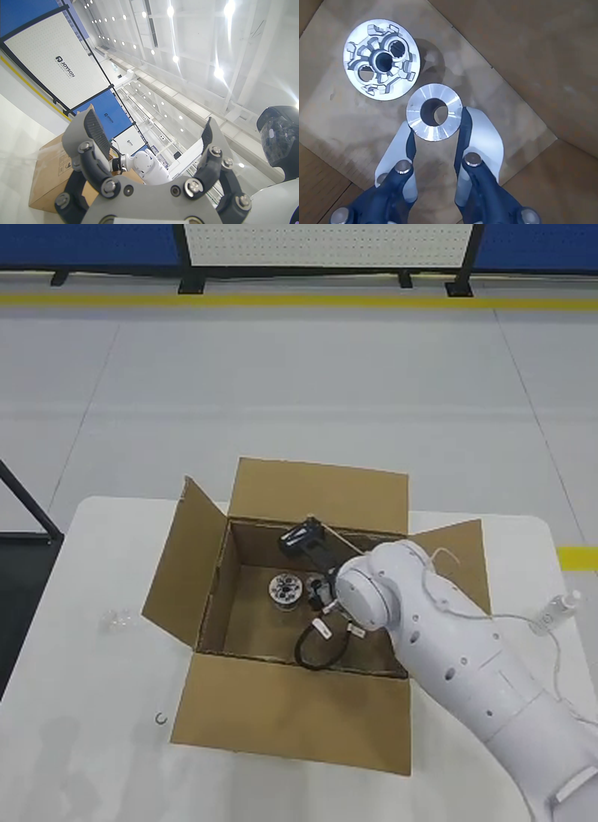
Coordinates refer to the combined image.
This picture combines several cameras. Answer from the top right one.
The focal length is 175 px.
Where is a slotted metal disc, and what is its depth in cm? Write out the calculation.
Location: (380, 67)
Opposite edges: (381, 19), (381, 100)
Apparent size = 100 - 19 = 81 px
Real size: about 6.0 cm
Distance from the camera = focal length * real size / apparent size = 175 * 6.0 / 81 = 13.0 cm
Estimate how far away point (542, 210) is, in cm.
15.8
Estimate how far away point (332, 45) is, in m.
0.182
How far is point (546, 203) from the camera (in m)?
0.160
